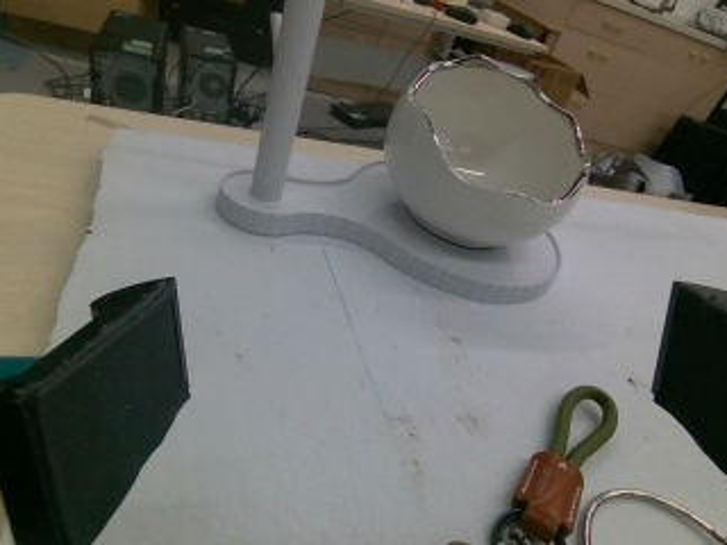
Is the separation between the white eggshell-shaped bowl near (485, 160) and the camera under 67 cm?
Yes
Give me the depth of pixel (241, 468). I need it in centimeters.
About 18.3 cm
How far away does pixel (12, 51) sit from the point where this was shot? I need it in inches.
About 77.2 in
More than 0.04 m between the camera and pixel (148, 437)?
Yes
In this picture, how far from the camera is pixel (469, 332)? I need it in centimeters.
About 28.8 cm
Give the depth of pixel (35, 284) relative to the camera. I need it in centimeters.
About 24.7 cm
